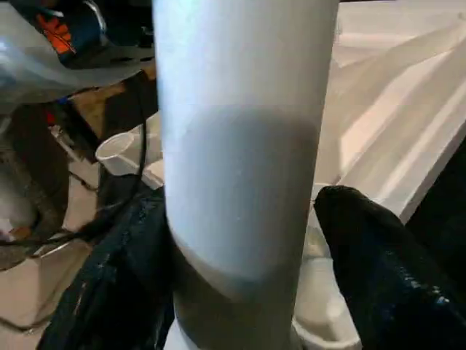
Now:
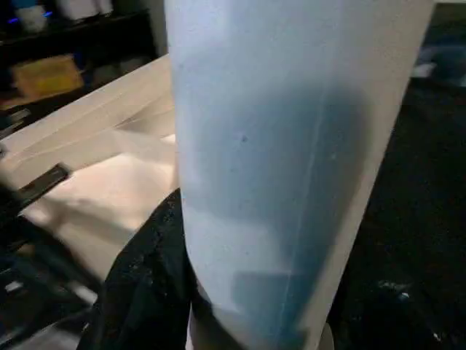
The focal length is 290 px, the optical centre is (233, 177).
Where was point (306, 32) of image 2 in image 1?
out of view
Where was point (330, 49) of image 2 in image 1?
out of view
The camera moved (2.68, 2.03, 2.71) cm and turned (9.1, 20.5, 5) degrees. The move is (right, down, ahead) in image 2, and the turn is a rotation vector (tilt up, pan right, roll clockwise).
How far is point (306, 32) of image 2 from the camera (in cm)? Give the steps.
Same point in image 1: out of view, so can't triangulate
Depth by eye ≈ 4.0 cm
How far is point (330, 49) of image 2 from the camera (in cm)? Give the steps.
Same point in image 1: out of view, so can't triangulate
Depth by eye ≈ 4.1 cm
